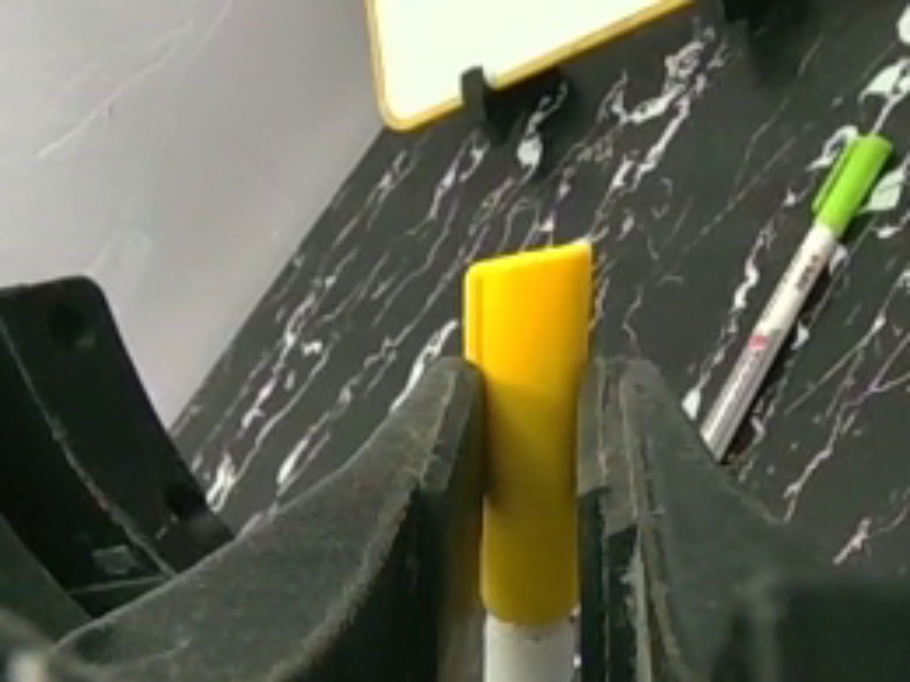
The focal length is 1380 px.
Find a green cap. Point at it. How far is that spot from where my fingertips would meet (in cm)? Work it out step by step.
Where the fingertips would meet: at (536, 385), depth ≈ 14.9 cm
Green cap: at (862, 162), depth ≈ 49.3 cm
Ahead = object depth - fingertip depth = 49.3 - 14.9 = 34.4 cm
Right of the fingertips ≈ 9.8 cm
Down from the fingertips ≈ -4.1 cm
Straight-line distance = √(ahead² + right² + down²) = √(34.4² + 9.8² + (-4.1)²) = 36.0 cm
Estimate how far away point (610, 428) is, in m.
0.118
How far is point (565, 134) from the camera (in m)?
0.676
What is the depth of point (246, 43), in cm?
81.2
